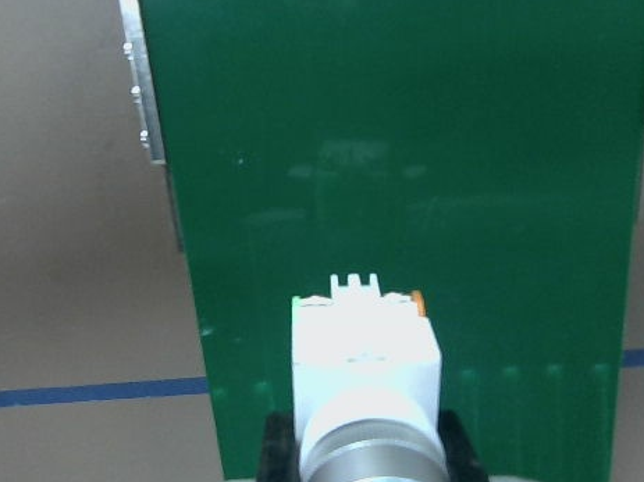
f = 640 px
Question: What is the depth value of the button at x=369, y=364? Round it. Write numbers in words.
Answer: Fourteen centimetres.

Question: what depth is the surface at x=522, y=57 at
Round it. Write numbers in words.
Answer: Eighteen centimetres.

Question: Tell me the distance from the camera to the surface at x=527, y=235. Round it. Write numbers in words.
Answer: Twenty-one centimetres.

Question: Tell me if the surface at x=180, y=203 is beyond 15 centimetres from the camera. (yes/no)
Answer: Yes.

